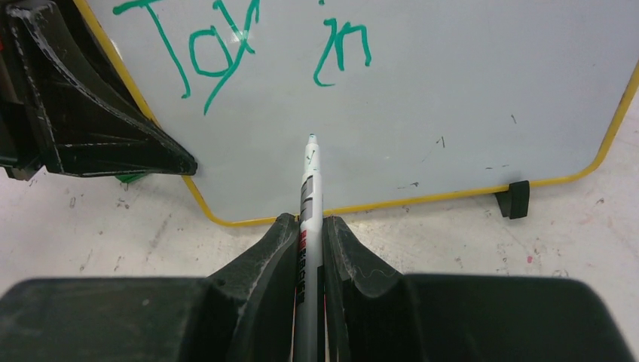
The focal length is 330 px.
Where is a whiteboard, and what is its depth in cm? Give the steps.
Position in the image: (466, 105)
Opposite edges: (152, 111), (616, 111)
Size in the image = 616 − 152 = 464 px
Actual size ≈ 28.0 cm
Depth = focal length × actual size / size in the image = 330 × 28.0 / 464 = 19.9 cm
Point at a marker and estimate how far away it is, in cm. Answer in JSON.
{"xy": [309, 292], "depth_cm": 11.0}
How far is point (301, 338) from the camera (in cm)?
9.7
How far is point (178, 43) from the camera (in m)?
0.179
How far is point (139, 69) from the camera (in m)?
0.189
